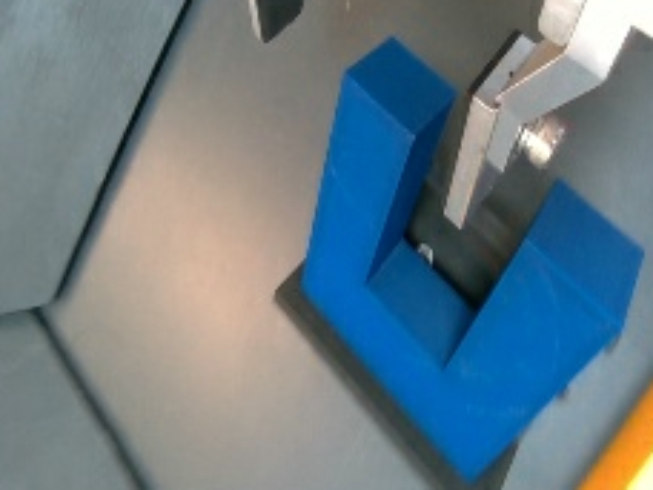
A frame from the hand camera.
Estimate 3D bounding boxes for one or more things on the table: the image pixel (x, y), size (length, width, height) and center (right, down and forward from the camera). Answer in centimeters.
blue U-shaped block: [468, 379], [9.8, 9.3, 9.3], [4.5, 0.3, 18.3] cm

